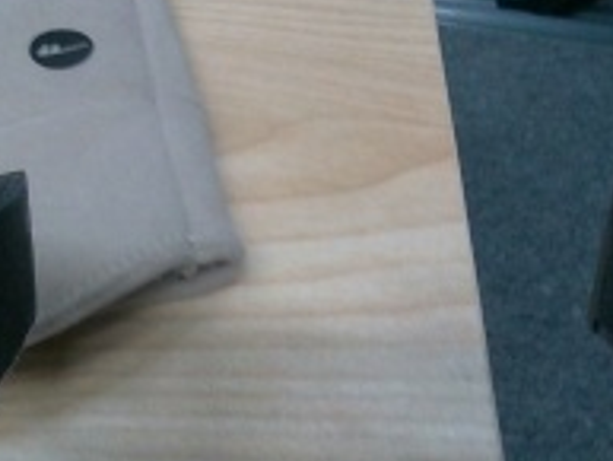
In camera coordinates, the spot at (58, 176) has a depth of 13.4 cm.
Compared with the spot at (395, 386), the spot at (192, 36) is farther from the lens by 5.5 cm.
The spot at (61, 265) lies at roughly 12.3 cm from the camera.
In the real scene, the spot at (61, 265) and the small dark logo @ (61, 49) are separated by 6.0 cm, point to point.
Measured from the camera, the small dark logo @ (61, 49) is 15.6 cm away.
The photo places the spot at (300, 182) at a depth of 15.6 cm.
